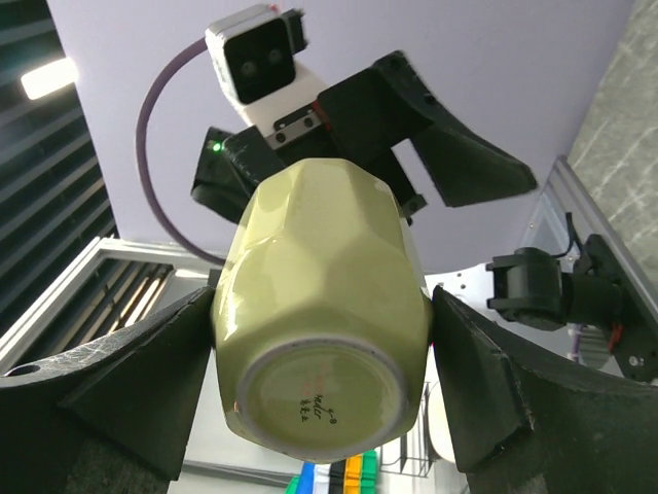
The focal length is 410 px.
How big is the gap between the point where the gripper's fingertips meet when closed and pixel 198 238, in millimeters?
792

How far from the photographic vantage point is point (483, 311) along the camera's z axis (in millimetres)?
483

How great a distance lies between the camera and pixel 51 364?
7.8cm

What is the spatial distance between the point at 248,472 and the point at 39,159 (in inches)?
87.36

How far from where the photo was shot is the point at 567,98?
619 mm

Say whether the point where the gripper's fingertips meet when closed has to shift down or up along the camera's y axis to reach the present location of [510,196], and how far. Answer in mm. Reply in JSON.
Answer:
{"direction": "up", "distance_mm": 43}

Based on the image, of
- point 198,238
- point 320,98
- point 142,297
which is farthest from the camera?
point 142,297

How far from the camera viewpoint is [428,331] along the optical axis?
123mm

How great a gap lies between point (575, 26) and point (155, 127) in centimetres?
68.7

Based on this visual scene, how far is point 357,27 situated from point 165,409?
2.032ft

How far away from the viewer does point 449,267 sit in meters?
0.868

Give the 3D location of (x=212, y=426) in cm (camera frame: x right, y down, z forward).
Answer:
(-83.7, 122.1, 269.8)

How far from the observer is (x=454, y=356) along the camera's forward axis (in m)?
0.107

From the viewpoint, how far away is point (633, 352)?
0.440 m

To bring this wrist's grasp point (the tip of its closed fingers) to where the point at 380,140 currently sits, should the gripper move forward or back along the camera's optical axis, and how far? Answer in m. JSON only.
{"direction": "forward", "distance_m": 0.099}

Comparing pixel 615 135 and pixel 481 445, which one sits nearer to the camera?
pixel 481 445

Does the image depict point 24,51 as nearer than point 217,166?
No

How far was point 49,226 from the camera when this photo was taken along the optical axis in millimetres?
2267

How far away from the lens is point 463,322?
0.105 metres

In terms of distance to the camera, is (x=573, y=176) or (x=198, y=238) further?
(x=198, y=238)

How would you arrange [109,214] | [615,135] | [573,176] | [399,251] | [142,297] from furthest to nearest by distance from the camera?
[142,297], [109,214], [573,176], [615,135], [399,251]

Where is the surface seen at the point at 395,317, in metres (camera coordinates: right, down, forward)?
(0.017, 0.021, 0.115)

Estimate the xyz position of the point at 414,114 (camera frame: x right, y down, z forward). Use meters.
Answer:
(0.045, -0.075, 0.233)

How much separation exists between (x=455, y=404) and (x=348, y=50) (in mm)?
615

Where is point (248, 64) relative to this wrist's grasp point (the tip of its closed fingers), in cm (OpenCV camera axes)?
(-4.6, -12.2, 8.2)

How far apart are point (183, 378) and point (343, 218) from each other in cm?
6.7

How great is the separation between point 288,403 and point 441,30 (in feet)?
2.010
